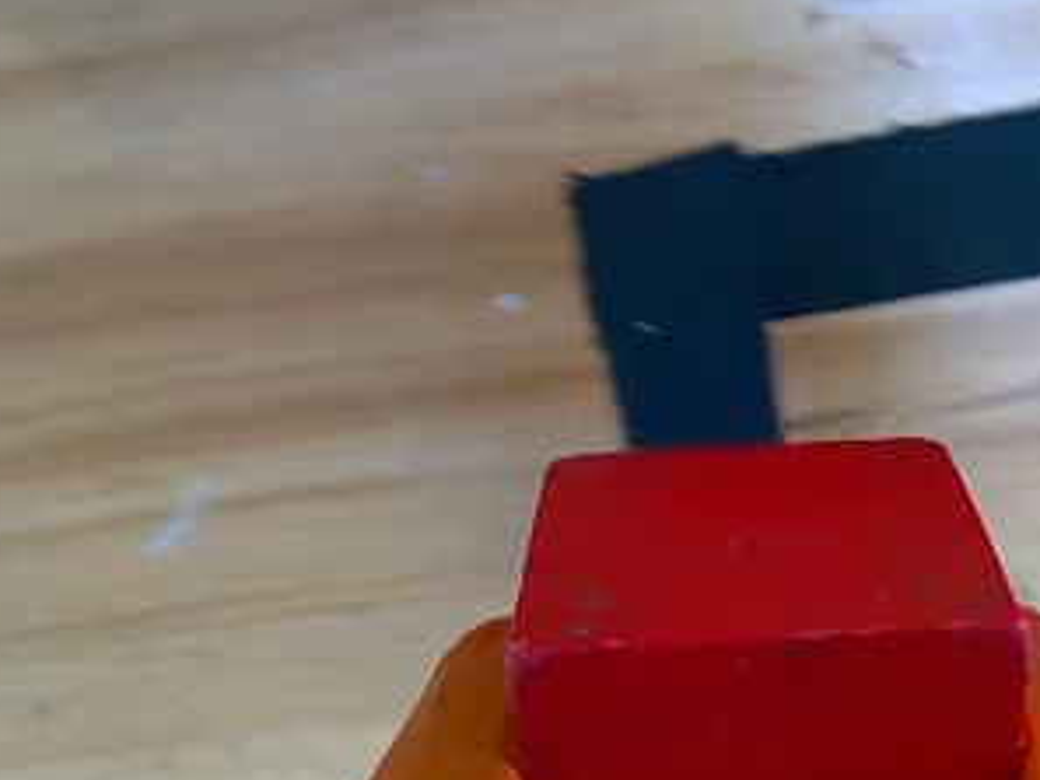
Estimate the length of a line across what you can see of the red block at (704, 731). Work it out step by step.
True span ≈ 4.0 cm
Endpoints: (517, 739), (1025, 720)
Apparent span = sqrt((1025 - 517)^2 + (739 - 720)^2) = 508 px
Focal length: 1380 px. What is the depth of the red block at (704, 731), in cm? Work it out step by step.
Depth = focal length * true span / apparent span = 1380 * 4.0 / 508 = 10.9 cm
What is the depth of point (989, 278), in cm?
16.1
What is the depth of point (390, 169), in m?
0.156
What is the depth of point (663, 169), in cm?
15.5
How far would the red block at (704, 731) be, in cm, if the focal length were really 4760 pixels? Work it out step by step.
Depth = focal length * true span / apparent span = 4760 * 4.0 / 508 = 37.5 cm
